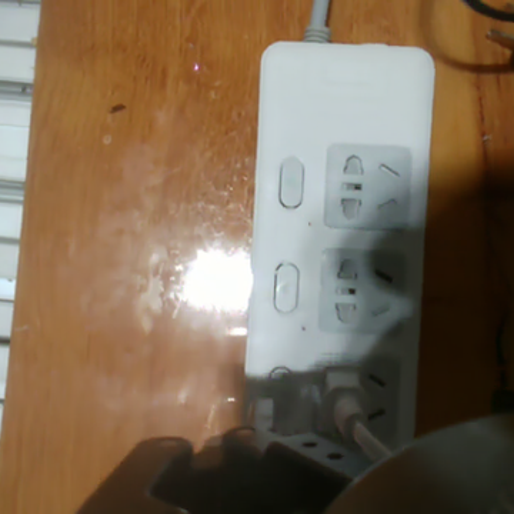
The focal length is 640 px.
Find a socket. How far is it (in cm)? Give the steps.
Position in the image: (367, 169)
Edges: (369, 144), (369, 229)
Span in pixels = 229 − 144 = 85 px
Real span ≈ 3.4 cm
Depth = focal length × real span / span in pixels = 640 × 3.4 / 85 = 25.6 cm
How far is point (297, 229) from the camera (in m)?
0.26
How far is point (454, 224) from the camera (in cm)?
28.9
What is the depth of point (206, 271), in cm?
29.1
